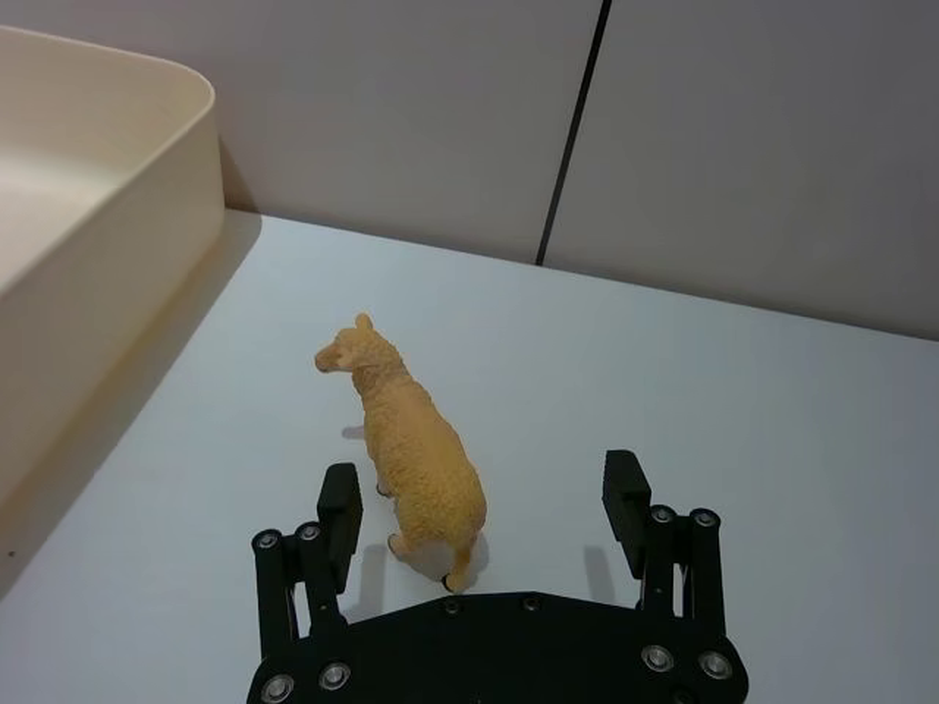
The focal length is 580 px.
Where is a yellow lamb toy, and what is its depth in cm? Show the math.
Position in the image: (415, 458)
Edges: (374, 467), (457, 433)
Size in pixels = √((457 - 374)² + (467 - 433)²) = 90 px
Actual size ≈ 3.0 cm
Distance from the camera = focal length × actual size / size in pixels = 580 × 3.0 / 90 = 19.3 cm
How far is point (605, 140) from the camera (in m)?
0.28
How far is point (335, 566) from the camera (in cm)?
14.4
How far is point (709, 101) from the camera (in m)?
0.26
